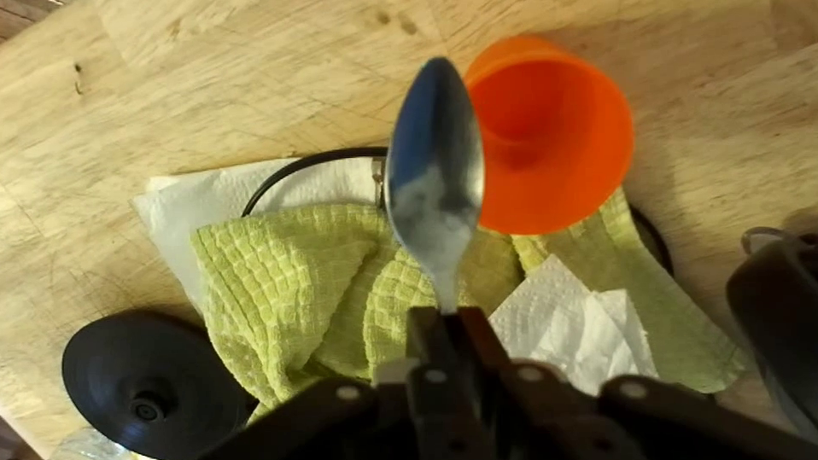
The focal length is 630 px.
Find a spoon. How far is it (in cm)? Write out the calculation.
Pixel: (436, 163)
Edge pixels: (428, 276), (441, 57)
Size in pixels = √((441 − 428)² + (276 − 57)²) = 219 px
True size ≈ 5.5 cm
Distance = focal length × true size / size in pixels = 630 × 5.5 / 219 = 15.8 cm
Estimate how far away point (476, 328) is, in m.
0.15
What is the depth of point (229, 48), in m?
0.34
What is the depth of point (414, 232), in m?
0.16
